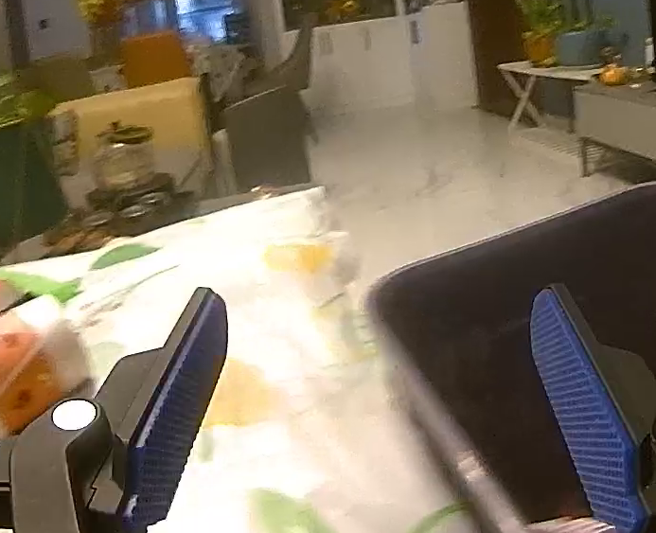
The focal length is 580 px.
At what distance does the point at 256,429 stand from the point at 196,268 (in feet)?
0.672

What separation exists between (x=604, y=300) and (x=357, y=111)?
4.596m

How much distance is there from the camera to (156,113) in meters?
2.081

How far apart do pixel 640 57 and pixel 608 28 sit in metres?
0.196

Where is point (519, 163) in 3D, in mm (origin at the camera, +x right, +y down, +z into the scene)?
(889, -467, 2599)

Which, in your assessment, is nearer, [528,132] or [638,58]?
[638,58]

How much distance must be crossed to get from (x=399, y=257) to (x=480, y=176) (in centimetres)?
85.0

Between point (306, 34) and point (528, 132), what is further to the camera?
point (306, 34)

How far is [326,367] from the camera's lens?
12.62 inches

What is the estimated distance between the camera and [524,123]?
10.826 feet

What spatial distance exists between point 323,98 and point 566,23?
2549 millimetres

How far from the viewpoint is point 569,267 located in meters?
0.332

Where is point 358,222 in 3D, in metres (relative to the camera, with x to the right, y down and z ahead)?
(0.117, -0.172, 2.261)

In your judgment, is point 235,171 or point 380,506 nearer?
point 380,506

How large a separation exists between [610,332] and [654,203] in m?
0.087

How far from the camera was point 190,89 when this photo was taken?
2.093m

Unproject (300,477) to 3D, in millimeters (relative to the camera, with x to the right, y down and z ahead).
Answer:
(-12, 88, 234)

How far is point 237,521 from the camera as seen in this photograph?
8.29 inches

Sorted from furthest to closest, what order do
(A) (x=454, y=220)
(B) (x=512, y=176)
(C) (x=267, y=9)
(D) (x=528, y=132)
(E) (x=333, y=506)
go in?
(C) (x=267, y=9) → (D) (x=528, y=132) → (B) (x=512, y=176) → (A) (x=454, y=220) → (E) (x=333, y=506)

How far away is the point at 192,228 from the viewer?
0.551m

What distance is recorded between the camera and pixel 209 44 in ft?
10.981

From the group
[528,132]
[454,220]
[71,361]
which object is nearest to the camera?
[71,361]

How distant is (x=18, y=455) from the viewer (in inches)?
2.81
